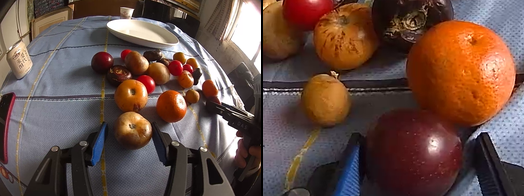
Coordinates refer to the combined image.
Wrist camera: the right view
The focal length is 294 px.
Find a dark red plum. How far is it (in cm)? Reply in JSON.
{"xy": [415, 155], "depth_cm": 10.0}
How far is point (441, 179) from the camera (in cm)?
10.1
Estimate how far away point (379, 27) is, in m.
0.15
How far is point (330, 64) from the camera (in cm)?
16.2
